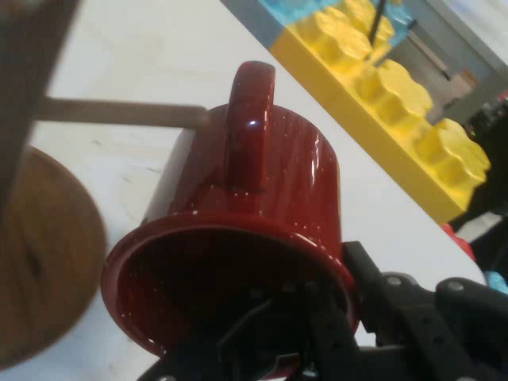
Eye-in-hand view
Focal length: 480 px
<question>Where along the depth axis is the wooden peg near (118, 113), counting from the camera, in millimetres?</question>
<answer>191 mm from the camera.</answer>
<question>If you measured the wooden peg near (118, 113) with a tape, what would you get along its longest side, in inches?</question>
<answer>Best guess, 2.4 in.</answer>
